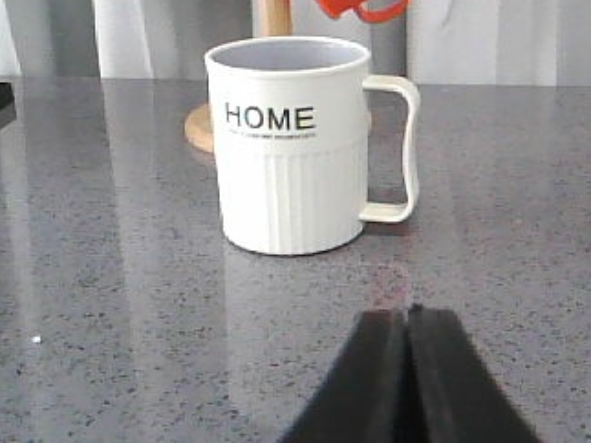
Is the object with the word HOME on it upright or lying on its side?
It's upright.
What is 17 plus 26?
It's 43.
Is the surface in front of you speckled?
Yes, it is.
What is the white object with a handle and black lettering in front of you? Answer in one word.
Mug
Measure the cup at (x=293, y=147) to the spot at (x=414, y=368), straight line. (in cm) A rough figure will do. Digits only.
34
Which object lies further away from the lens, the spot at (x=535, y=396) or the spot at (x=414, y=368)?
spot at (x=535, y=396)
